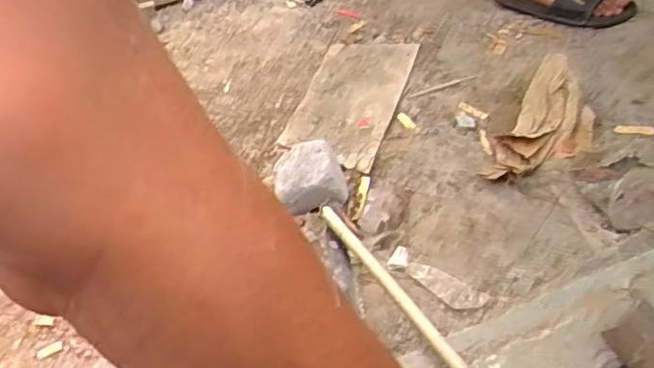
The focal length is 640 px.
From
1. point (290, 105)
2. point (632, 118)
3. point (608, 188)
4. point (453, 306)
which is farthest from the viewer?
point (290, 105)

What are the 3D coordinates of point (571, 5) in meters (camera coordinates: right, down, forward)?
(0.464, -0.340, 1.211)

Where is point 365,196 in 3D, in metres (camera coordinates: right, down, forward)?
(0.058, 0.019, 0.952)

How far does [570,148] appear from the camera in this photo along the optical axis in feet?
3.21

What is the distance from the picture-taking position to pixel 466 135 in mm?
1026

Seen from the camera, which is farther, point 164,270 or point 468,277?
point 468,277

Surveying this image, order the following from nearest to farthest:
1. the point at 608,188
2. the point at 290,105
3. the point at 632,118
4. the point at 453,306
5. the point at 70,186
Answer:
the point at 70,186 < the point at 453,306 < the point at 608,188 < the point at 632,118 < the point at 290,105

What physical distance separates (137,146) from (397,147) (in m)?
0.92

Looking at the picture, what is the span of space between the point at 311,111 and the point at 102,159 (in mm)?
1025

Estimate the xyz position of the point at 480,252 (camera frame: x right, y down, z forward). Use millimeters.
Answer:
(204, 91, 845)

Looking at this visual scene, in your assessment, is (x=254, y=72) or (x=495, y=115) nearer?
(x=495, y=115)

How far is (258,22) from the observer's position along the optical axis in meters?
1.38

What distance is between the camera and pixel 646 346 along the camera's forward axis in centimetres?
63.4

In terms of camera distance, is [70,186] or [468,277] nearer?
[70,186]

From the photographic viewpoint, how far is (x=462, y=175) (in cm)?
95.8

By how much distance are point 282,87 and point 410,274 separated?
1.671ft

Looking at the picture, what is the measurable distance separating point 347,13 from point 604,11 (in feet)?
1.67

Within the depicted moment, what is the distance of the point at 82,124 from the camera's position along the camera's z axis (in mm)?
94

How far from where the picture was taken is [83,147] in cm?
9.5

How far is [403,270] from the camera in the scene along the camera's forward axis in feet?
2.75

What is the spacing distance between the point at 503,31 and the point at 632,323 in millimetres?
745

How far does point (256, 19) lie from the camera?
4.559 ft

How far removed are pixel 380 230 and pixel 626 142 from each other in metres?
0.42
